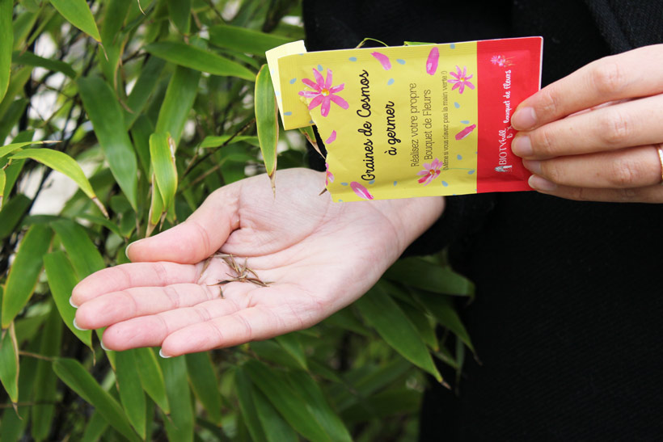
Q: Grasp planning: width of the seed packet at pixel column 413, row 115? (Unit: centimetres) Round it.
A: 7 cm
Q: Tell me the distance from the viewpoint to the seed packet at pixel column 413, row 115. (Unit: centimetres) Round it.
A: 33 cm
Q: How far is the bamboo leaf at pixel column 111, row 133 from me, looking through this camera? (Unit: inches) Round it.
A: 16 in
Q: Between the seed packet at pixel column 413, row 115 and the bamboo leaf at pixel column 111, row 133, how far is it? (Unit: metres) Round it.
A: 0.17 m
